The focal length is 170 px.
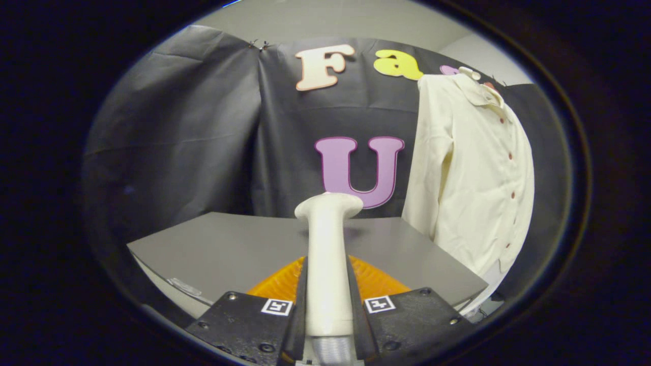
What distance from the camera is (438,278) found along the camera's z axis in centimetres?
12.9

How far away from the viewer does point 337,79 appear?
51.3cm

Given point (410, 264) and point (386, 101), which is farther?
point (386, 101)

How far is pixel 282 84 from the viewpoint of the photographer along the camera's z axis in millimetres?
526

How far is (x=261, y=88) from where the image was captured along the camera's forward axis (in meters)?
0.502

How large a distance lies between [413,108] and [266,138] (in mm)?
566

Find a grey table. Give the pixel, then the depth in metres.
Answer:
(229, 244), 0.221 metres

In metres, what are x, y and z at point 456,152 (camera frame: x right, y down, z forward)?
(0.206, -0.070, 0.207)

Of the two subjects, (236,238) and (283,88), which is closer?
(236,238)

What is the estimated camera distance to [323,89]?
0.525 meters

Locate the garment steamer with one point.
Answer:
(328, 254)

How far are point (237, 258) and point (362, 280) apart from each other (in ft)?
0.567

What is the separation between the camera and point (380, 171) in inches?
22.24

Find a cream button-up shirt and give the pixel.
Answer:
(473, 173)

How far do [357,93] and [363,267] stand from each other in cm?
63.2

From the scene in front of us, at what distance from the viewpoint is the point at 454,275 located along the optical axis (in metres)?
0.123

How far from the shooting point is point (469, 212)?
20.6 cm

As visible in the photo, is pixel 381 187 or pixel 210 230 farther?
pixel 381 187

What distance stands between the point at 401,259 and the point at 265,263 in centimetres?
17.6

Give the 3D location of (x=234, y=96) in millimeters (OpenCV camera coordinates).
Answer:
(-330, -374, 423)
